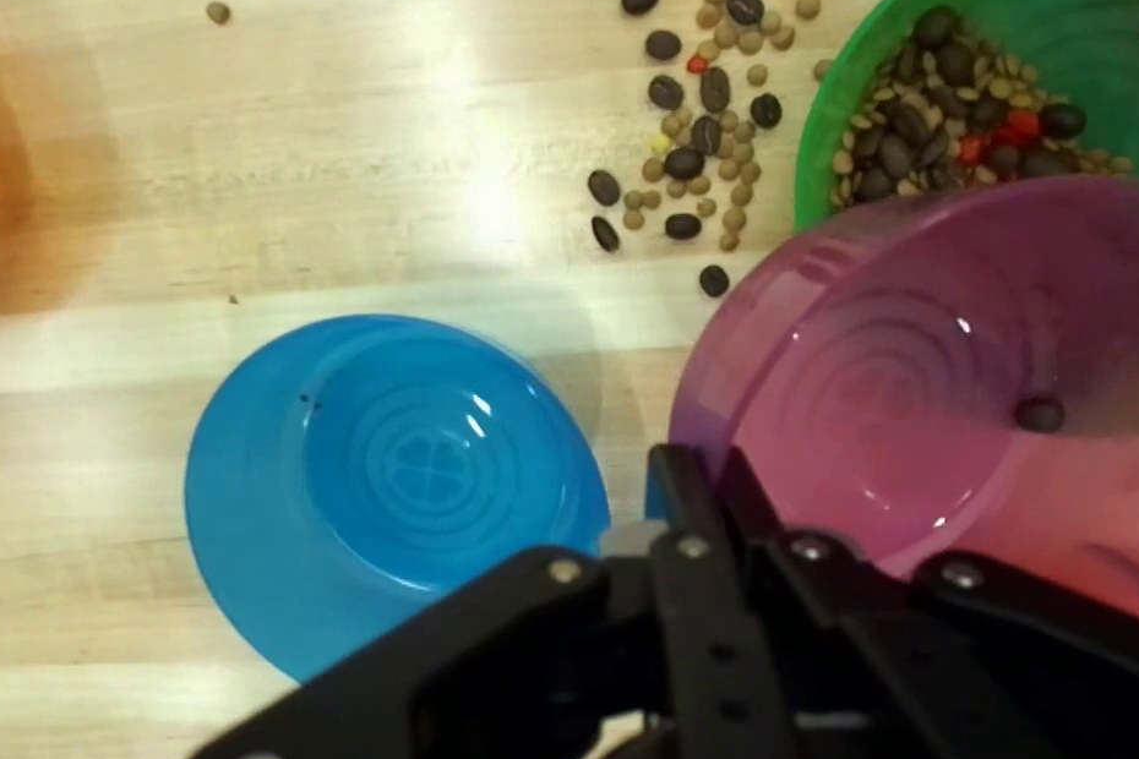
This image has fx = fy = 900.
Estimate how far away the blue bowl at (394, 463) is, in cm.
29.2
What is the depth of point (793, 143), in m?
0.246
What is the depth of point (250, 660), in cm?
32.1
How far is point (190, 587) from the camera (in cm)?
31.5
